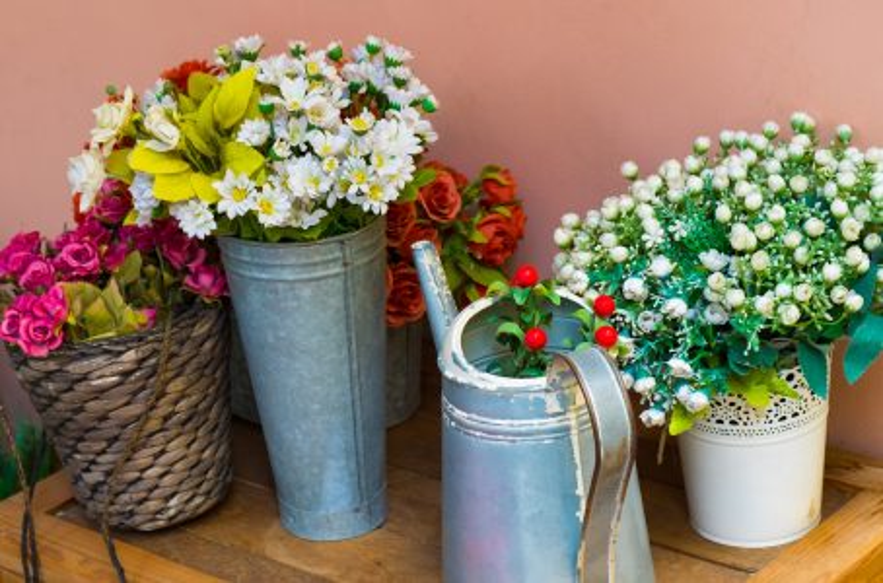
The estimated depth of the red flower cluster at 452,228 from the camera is 1.98 m.
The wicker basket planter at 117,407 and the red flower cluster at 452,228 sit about 0.39 m from each other.
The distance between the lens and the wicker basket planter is 1.78 m.
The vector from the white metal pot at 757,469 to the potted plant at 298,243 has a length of 0.43 m.
